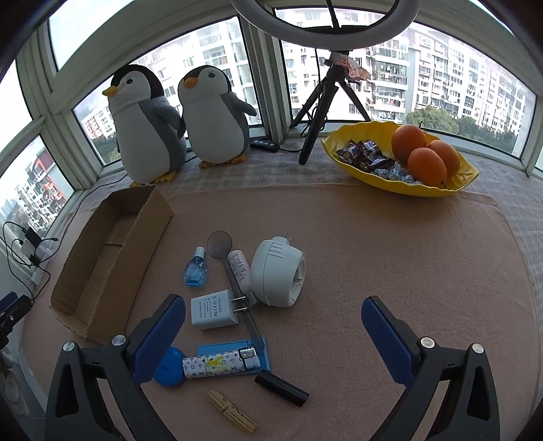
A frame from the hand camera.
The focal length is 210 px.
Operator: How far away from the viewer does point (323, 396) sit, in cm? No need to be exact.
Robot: 15 centimetres
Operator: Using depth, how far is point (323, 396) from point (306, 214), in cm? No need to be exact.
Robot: 23 centimetres
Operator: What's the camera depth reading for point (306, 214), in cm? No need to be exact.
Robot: 29 centimetres
